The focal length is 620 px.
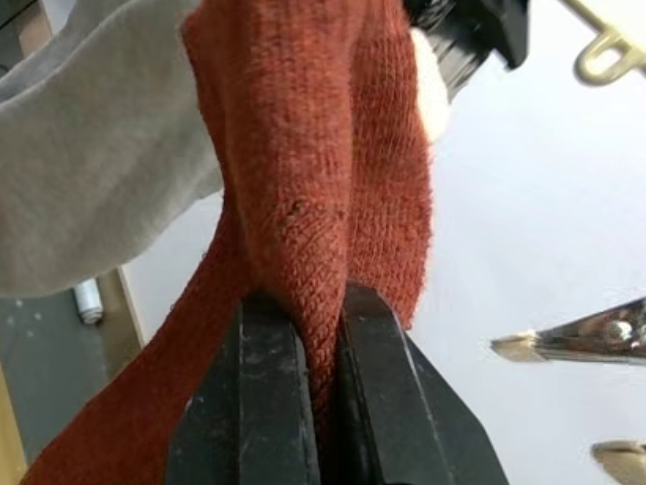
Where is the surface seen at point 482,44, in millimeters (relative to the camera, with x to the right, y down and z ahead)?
(40, -50, 159)

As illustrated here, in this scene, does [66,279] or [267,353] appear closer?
[267,353]

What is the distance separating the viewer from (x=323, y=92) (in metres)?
0.088

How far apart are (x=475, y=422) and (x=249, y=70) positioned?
0.054 m

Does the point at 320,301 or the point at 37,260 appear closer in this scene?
the point at 320,301

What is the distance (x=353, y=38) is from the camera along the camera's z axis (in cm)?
9.7

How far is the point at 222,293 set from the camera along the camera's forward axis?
0.323 feet

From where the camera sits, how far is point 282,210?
8.1 cm

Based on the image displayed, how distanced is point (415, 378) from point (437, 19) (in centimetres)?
10.6

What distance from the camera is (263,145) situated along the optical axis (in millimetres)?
83

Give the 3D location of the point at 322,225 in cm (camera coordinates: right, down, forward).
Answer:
(0.0, -0.2, 8.2)

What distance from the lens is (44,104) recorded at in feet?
0.618

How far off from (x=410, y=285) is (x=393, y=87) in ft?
0.115

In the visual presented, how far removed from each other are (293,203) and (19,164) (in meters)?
0.158

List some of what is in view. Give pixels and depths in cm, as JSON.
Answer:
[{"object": "brick-red sock", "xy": [314, 126], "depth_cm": 8.5}]

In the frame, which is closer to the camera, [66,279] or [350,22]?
[350,22]

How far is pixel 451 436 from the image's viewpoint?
0.066 meters

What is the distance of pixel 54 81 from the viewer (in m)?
0.184
